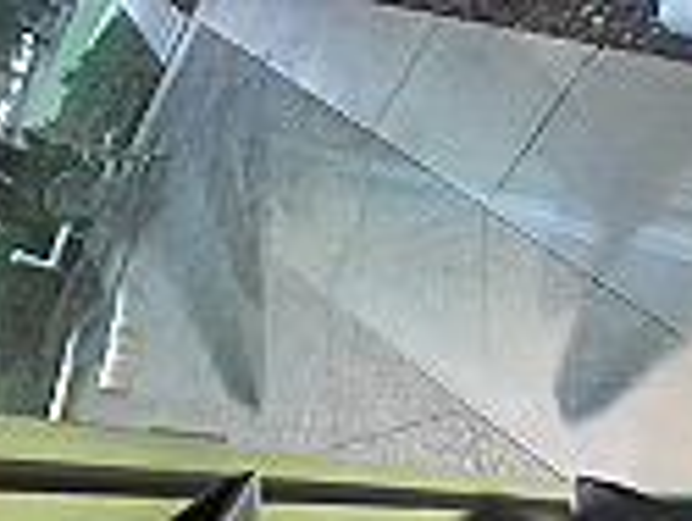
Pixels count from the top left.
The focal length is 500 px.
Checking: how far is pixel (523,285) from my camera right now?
Roughly 3.7 ft from the viewpoint.

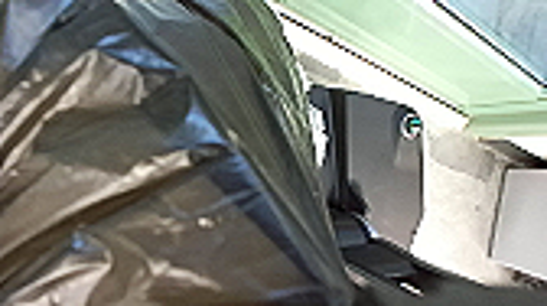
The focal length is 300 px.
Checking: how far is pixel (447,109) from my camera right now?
Roughly 3.8 ft from the viewpoint.

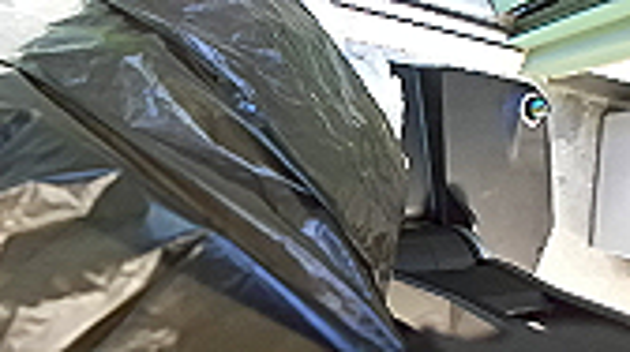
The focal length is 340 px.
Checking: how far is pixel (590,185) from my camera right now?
Roughly 3.5 ft from the viewpoint.

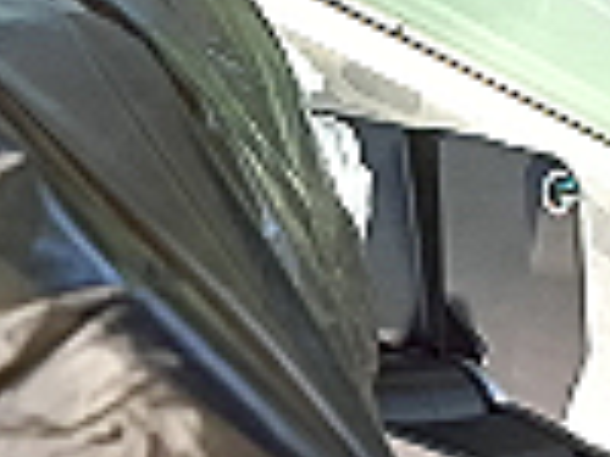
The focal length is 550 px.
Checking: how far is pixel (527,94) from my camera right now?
Roughly 3.4 ft from the viewpoint.

